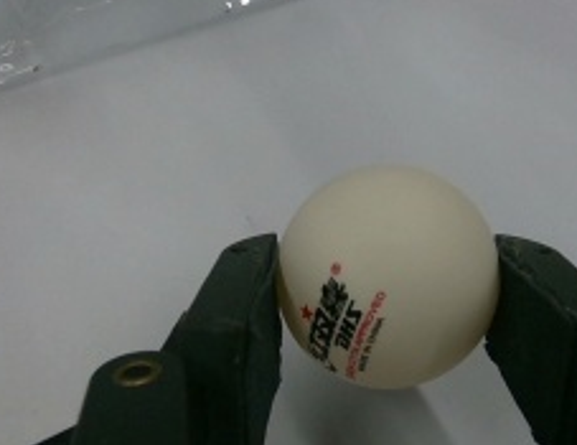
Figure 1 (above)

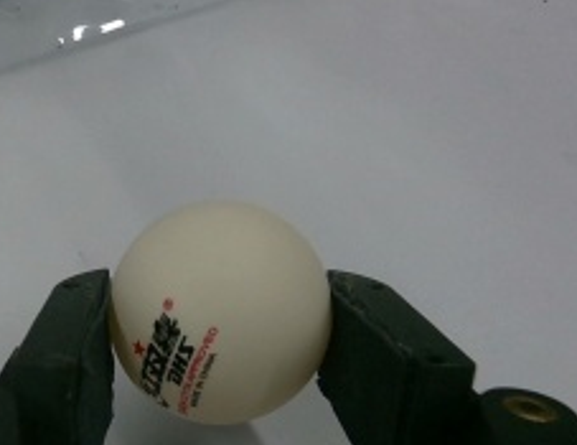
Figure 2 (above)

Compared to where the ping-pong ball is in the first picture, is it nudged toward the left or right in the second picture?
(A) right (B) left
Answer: B
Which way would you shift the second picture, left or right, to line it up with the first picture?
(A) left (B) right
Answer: B
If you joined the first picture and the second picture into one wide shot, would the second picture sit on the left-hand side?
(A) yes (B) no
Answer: B
